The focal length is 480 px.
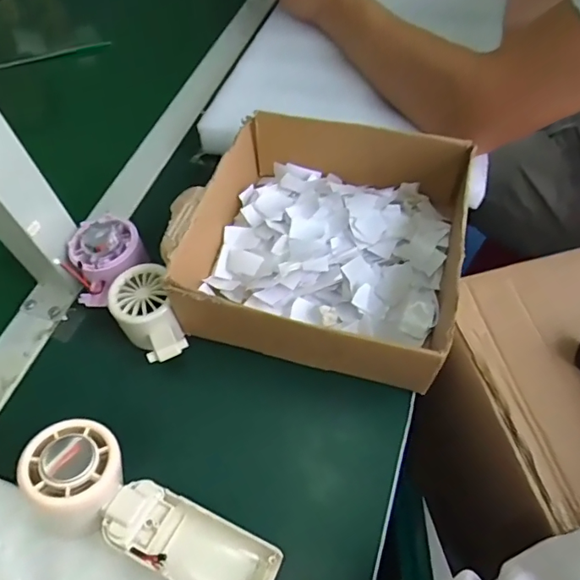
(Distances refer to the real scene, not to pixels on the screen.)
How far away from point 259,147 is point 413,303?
211 mm

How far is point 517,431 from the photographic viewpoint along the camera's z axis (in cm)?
34.7

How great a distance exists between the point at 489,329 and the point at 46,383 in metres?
0.36

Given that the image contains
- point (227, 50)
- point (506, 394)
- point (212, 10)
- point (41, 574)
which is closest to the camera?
point (41, 574)

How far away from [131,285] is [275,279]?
4.48 inches

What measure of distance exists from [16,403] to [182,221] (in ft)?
0.64

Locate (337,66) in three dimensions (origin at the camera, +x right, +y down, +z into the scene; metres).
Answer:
(0.051, -0.237, 0.510)

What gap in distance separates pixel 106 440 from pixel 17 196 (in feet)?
0.60

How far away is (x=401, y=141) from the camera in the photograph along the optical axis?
414 mm

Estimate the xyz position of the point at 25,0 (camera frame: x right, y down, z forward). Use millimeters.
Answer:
(-472, -518, 858)

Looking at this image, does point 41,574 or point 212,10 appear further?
point 212,10

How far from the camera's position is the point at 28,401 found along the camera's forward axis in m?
0.38

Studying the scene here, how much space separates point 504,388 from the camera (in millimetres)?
368

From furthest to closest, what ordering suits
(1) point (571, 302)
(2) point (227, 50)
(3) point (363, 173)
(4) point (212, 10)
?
1. (4) point (212, 10)
2. (2) point (227, 50)
3. (1) point (571, 302)
4. (3) point (363, 173)

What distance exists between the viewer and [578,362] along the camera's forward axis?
1.230ft

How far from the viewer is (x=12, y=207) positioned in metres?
0.34

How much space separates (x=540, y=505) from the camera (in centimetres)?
32.4

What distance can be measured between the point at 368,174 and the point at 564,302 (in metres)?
0.27

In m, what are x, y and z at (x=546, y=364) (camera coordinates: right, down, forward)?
(0.204, 0.059, 0.381)

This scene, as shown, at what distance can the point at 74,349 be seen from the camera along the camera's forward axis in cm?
40.3

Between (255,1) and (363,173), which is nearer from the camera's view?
(363,173)

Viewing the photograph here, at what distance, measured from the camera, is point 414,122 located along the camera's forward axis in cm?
45.7

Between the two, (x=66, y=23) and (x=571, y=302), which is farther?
(x=66, y=23)
